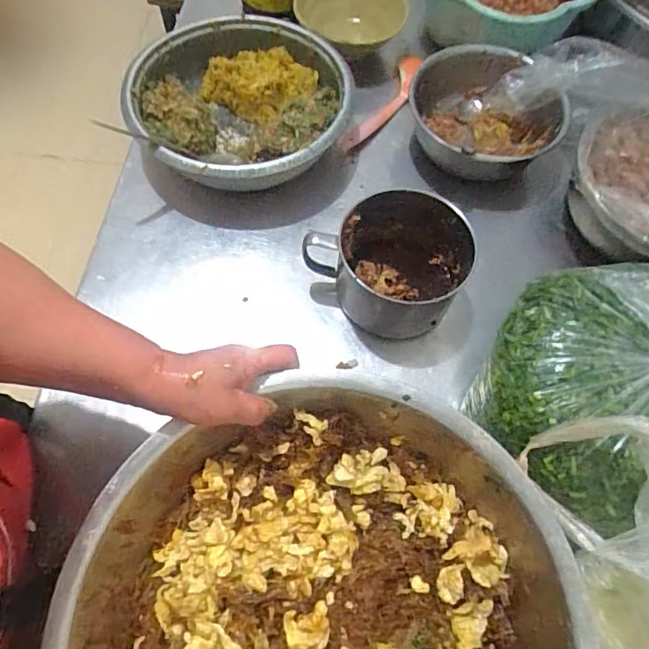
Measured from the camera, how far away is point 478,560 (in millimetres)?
400

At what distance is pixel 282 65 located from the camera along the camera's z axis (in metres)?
0.71

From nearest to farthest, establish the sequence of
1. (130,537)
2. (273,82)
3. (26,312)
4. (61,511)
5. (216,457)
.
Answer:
(26,312) → (130,537) → (216,457) → (61,511) → (273,82)

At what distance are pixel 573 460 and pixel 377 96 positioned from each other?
58.3 cm

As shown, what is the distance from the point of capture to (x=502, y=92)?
0.66 m

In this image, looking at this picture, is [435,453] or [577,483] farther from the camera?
[435,453]

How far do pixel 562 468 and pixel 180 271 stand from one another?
46.6 cm

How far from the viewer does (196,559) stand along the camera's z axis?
41.2cm

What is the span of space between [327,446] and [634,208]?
438 millimetres

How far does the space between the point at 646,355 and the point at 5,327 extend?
500 millimetres

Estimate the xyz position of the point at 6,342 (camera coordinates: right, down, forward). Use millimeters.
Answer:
(-208, 12, 315)

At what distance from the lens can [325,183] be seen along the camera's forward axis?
2.246 feet

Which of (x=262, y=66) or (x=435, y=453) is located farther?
(x=262, y=66)

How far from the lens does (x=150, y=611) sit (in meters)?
0.40

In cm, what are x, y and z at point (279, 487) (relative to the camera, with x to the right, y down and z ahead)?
(-4.1, 14.9, 44.0)

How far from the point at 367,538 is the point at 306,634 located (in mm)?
98

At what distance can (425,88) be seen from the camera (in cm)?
70.4

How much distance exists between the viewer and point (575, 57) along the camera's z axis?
60.4 cm

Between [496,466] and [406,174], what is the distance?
1.396 ft

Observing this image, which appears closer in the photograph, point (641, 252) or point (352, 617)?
point (352, 617)

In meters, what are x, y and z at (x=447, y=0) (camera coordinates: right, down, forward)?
(0.173, -0.455, 0.675)

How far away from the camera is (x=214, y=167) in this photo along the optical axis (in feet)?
1.84

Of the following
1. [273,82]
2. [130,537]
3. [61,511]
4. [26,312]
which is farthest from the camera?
[273,82]
